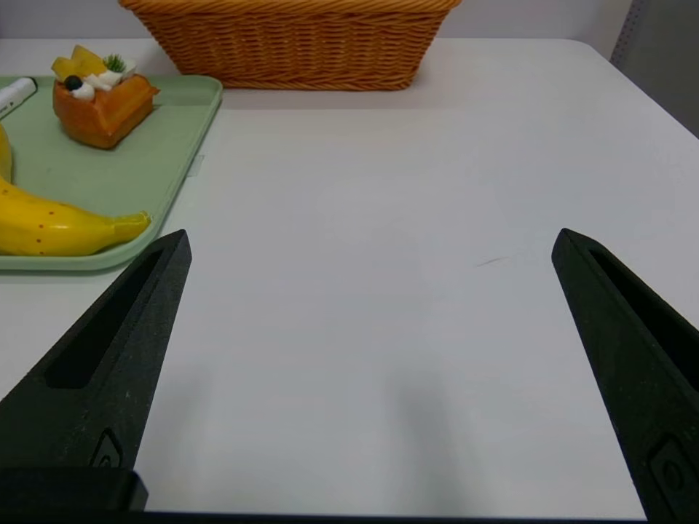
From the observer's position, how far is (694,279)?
0.269 metres

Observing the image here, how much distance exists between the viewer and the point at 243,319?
0.240 metres

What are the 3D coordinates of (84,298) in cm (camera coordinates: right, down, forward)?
(-14.3, 2.0, 24.8)

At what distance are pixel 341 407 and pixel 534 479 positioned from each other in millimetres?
80

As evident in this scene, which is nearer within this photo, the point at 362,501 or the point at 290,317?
the point at 362,501

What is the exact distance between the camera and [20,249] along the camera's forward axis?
0.811 feet

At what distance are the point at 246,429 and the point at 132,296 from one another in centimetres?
12.1

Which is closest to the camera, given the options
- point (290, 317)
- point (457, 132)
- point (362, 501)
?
point (362, 501)

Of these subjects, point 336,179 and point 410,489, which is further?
point 336,179

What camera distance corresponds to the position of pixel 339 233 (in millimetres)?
293

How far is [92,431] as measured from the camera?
0.067 metres

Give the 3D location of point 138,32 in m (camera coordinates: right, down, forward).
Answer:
(-0.262, -0.285, 0.573)

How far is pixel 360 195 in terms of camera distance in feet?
1.067

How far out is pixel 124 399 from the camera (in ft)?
0.257

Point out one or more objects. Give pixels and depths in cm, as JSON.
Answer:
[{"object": "banana", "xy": [4, 200], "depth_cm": 24.8}]

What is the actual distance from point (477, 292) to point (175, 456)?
16.8 centimetres

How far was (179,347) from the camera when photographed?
0.226 meters

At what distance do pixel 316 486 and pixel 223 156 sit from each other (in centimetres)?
26.1
